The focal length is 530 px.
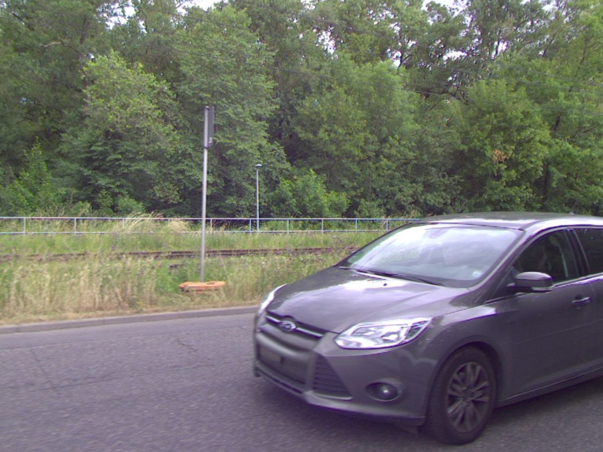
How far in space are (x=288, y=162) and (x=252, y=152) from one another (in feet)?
13.8

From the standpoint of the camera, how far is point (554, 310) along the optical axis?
432cm

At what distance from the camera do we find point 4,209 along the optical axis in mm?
23615

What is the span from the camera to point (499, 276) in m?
4.06

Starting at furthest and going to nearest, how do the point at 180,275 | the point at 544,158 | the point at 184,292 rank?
the point at 544,158, the point at 180,275, the point at 184,292

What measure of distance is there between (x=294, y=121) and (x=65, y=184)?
17042 millimetres

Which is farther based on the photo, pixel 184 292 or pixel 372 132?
pixel 372 132

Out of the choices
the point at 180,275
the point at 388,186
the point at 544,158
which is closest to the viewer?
the point at 180,275

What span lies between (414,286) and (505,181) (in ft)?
130

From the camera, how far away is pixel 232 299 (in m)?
7.90

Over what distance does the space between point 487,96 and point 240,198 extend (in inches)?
748

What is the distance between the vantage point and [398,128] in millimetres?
38345

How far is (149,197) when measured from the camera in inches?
1348

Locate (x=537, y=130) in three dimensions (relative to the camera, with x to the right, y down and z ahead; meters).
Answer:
(15.04, -5.98, 36.71)

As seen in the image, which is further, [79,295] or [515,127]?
[515,127]

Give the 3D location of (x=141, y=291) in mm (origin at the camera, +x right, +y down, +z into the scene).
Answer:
(-2366, 928, 7601)

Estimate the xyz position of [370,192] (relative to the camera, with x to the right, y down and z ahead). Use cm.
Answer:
(442, -211, 3601)

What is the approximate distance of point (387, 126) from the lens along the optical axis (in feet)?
125

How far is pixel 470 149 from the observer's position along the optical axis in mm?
37670

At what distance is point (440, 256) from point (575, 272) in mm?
1210

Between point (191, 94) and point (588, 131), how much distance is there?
1112 inches

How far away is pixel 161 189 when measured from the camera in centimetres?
3091

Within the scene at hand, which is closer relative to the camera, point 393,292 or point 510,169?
point 393,292
